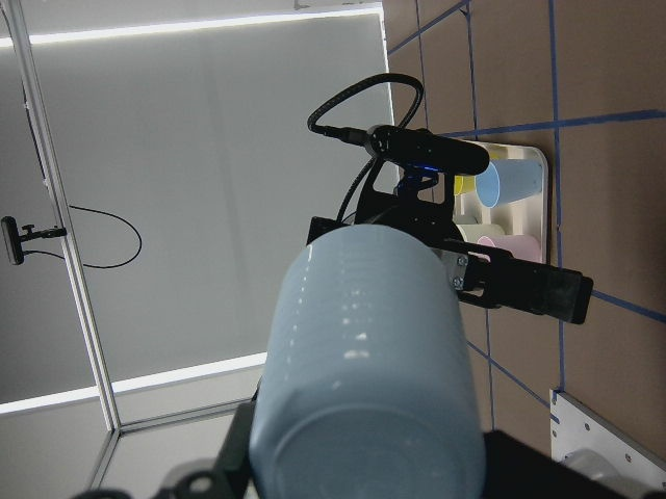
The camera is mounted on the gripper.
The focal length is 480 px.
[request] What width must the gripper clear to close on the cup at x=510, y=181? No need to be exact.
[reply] It measures about 7 cm.
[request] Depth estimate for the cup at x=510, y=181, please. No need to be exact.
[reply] The camera is 73 cm from the cup at x=510, y=181.
